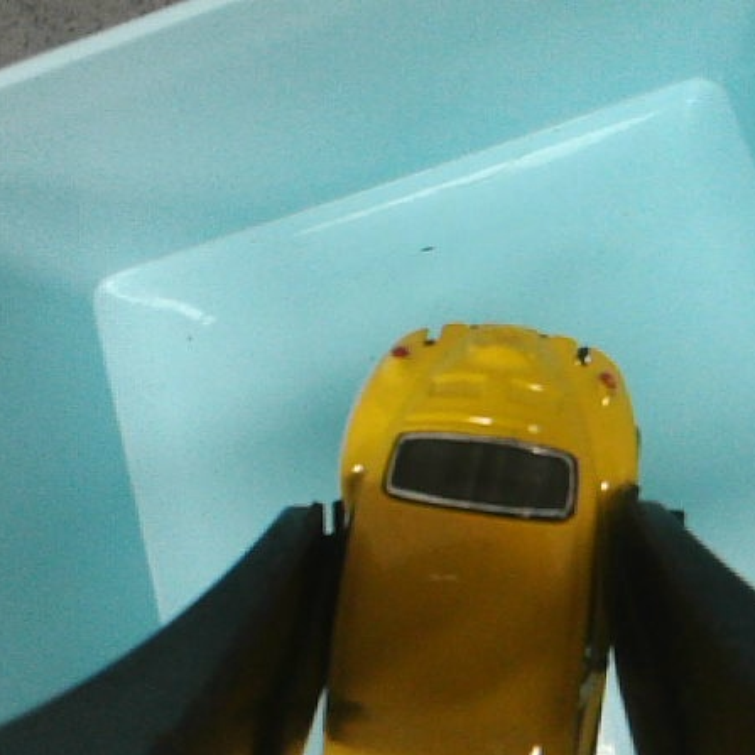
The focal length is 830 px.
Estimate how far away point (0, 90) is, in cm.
18.5
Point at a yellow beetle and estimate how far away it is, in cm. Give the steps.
Position in the image: (490, 451)
Endpoints: (346, 561), (598, 587)
Size in the image = √((598 − 346)² + (587 − 561)²) = 253 px
Physical size ≈ 3.4 cm
Depth = focal length × physical size / size in the image = 830 × 3.4 / 253 = 11.2 cm
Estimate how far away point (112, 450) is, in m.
0.268
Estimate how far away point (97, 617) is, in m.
0.237
